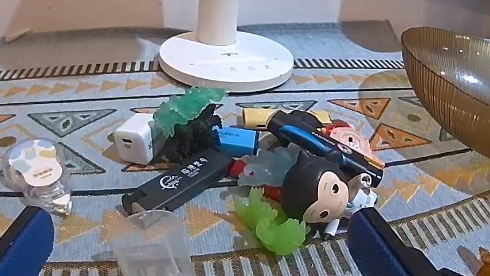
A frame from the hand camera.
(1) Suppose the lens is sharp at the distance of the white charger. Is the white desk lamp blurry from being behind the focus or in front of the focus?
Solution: Behind the focus.
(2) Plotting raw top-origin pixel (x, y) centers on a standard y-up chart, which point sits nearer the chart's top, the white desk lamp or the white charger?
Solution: The white charger.
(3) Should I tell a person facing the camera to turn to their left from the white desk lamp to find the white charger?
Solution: No.
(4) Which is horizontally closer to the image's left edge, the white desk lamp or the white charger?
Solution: The white charger.
